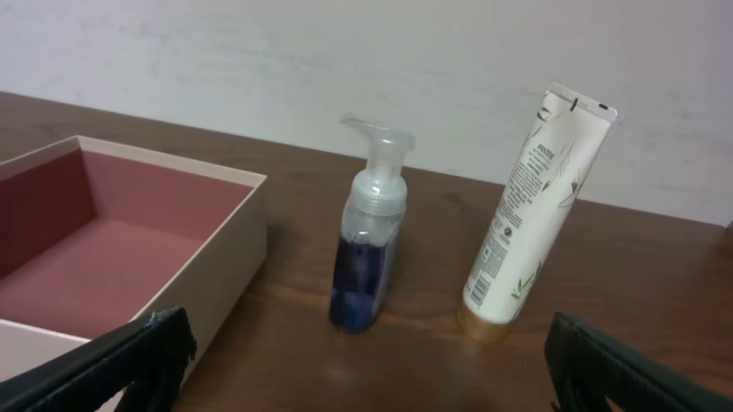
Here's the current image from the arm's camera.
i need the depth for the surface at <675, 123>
Roughly 20.6 in from the viewpoint.

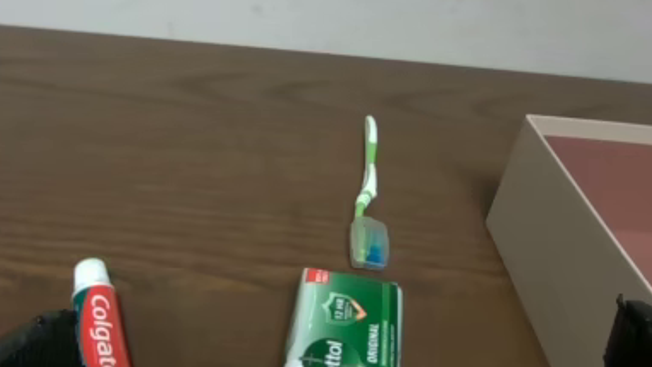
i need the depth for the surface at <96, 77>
Roughly 20.0 in from the viewpoint.

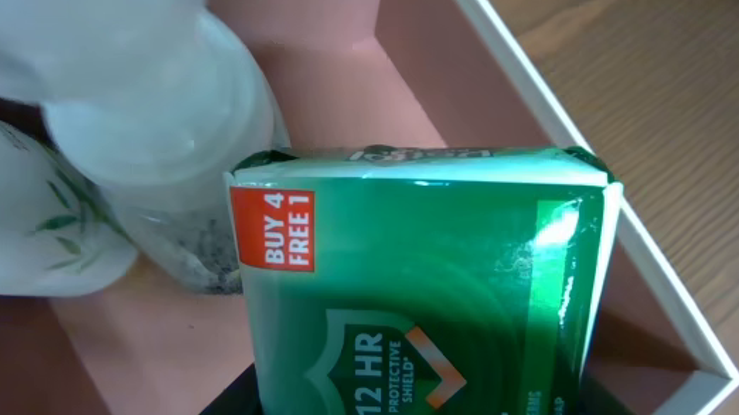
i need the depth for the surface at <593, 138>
Roughly 9.2 in from the viewpoint.

